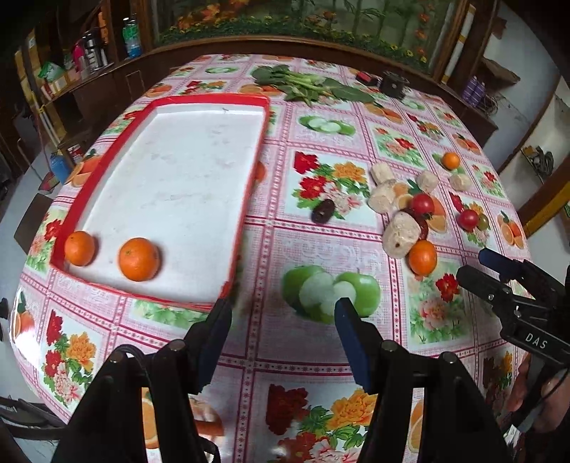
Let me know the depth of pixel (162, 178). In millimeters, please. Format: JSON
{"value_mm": 213}
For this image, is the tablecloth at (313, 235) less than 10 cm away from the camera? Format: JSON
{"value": false}
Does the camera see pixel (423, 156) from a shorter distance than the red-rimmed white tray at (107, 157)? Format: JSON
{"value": false}
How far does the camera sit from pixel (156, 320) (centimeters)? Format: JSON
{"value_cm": 14.9}
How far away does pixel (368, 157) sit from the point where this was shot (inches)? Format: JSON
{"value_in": 10.3}
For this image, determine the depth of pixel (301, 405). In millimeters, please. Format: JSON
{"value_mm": 129}
